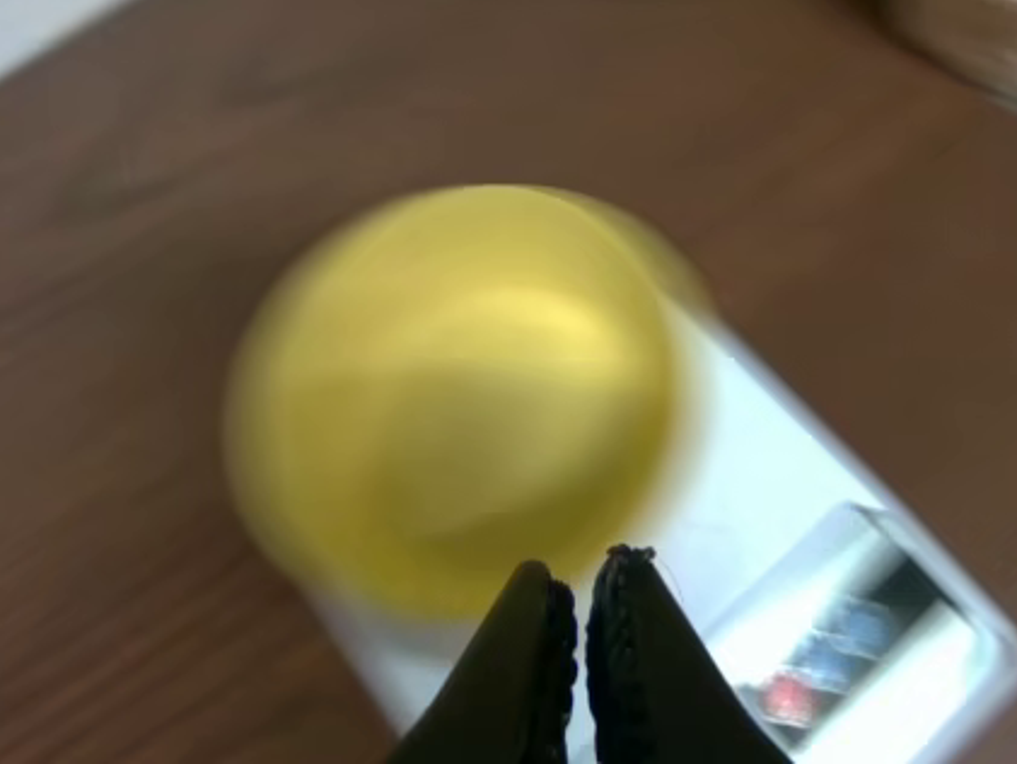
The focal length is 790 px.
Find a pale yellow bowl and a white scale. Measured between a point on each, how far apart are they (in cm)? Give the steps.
Pale yellow bowl: pixel (460, 414), depth: about 23.9 cm
White scale: pixel (764, 542), depth: about 23.5 cm
Difference across the image: about 9.9 cm
Depth difference = 23.9 - 23.5 = 0.4 cm
Distance = sqrt(difference across the image^2 + depth difference^2) = sqrt(9.9^2 + 0.4^2) = 9.9 cm
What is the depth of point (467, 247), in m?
0.237
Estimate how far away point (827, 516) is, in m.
0.237
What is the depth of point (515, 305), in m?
0.251
